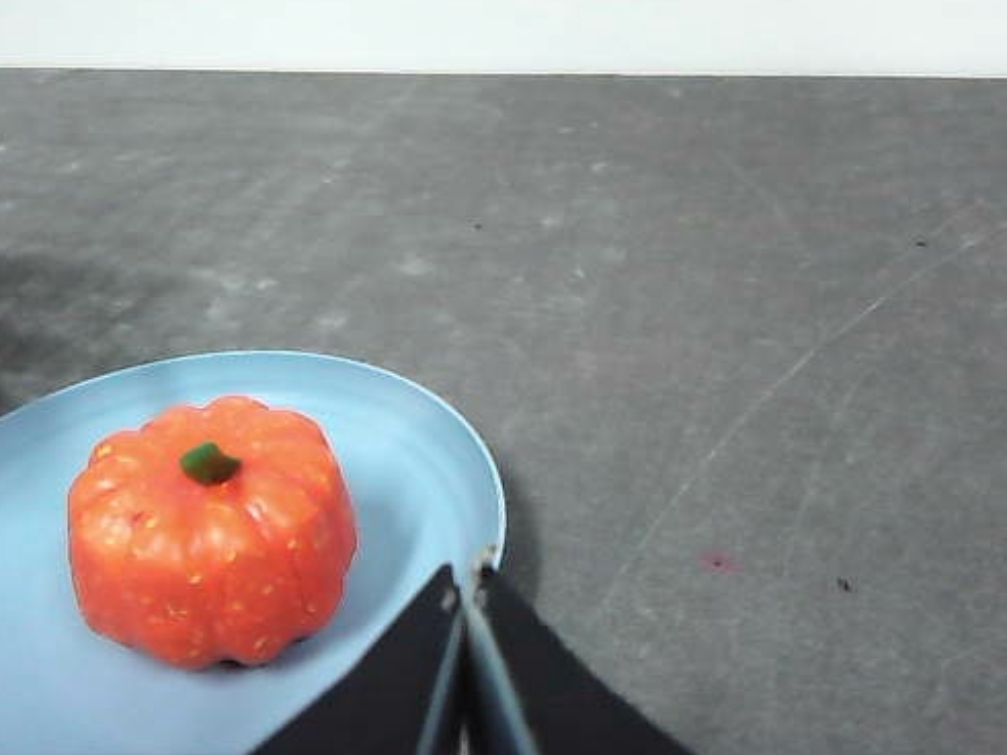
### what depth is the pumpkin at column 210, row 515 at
About 240mm.

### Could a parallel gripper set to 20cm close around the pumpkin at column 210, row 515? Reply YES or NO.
YES

